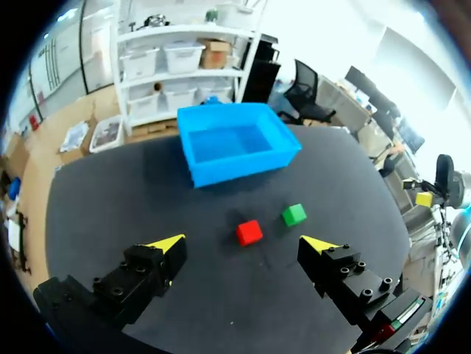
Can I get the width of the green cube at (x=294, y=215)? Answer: 45 mm
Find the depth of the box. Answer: 366 mm
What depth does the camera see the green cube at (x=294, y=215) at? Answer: 261 mm
